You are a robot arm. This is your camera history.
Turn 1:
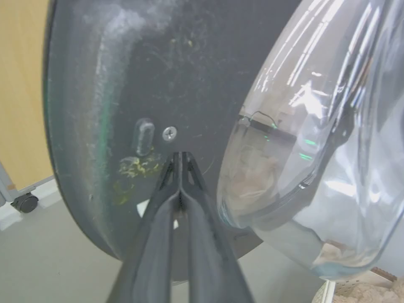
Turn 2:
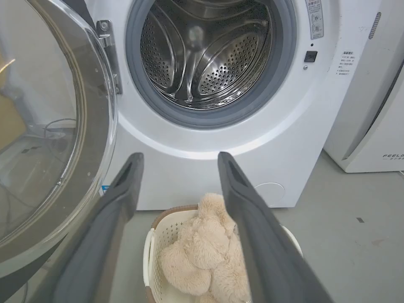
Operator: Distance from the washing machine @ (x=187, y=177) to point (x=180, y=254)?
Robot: 19.4 cm
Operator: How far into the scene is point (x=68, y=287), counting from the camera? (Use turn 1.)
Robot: 49.3 cm
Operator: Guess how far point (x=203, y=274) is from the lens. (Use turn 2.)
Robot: 43.3 cm
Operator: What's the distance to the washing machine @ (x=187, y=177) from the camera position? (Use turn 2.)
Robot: 56.5 cm
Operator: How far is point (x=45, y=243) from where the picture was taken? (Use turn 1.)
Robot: 56.2 cm
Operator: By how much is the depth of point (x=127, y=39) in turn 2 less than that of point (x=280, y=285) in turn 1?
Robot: 16.6 cm
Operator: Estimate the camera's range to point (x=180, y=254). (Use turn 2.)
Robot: 44.4 cm
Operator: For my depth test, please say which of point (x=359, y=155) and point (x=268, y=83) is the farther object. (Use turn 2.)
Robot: point (x=359, y=155)
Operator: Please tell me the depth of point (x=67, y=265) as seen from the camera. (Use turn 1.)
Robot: 53.3 cm
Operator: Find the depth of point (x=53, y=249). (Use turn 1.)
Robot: 55.7 cm
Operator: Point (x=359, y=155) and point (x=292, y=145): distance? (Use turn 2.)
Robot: 45.9 cm
